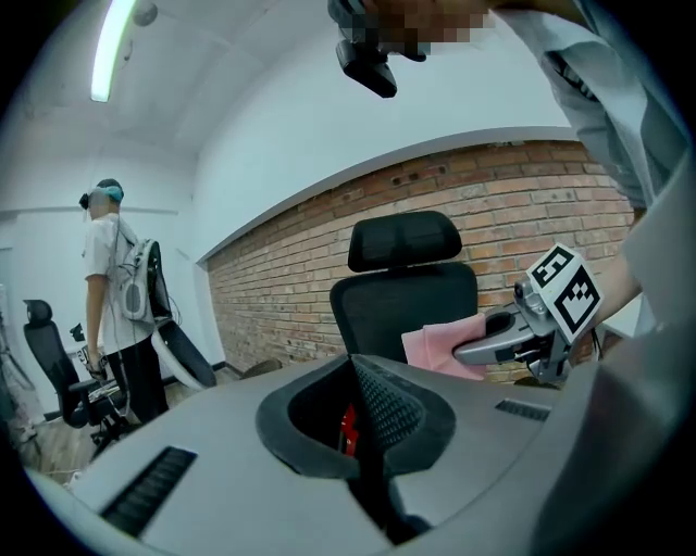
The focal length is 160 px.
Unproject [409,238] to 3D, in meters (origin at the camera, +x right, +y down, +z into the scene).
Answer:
(0.194, -0.117, 0.494)

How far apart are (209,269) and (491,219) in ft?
8.841

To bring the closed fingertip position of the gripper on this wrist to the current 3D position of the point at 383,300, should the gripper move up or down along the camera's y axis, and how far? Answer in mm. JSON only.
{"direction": "down", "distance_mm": 33}

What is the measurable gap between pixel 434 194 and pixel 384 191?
0.700ft

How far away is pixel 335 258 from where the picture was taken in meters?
0.817

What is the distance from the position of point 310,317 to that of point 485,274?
891mm

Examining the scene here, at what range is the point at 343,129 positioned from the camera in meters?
0.575

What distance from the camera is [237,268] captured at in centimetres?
132.7

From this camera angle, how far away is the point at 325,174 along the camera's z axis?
2.088ft

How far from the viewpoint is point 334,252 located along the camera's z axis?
2.682ft

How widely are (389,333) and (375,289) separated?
159 millimetres

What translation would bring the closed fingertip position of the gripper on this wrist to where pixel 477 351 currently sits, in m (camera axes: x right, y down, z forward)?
(0.158, 0.045, 0.056)

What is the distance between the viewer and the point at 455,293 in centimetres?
50.9

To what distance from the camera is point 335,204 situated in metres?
0.790

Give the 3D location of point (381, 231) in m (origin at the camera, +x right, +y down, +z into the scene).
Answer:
(0.104, -0.138, 0.503)

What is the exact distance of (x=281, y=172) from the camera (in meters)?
0.768

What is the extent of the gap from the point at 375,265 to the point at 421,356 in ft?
1.132

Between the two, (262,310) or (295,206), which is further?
(262,310)

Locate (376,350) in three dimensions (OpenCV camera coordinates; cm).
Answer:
(9.3, 24.7, 50.4)

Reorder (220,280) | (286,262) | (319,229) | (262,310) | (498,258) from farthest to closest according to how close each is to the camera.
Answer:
1. (220,280)
2. (262,310)
3. (286,262)
4. (319,229)
5. (498,258)

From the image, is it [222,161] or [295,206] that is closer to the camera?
[295,206]

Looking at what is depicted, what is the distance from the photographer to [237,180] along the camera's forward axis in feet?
3.314

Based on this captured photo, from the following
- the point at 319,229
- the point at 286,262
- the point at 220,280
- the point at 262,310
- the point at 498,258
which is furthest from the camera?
the point at 220,280

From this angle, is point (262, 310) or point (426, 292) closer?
point (426, 292)

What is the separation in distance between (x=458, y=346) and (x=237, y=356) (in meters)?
2.193

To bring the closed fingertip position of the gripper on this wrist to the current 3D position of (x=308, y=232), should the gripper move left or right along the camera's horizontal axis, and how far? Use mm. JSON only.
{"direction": "left", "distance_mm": 233}

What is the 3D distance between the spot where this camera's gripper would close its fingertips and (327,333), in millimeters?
830
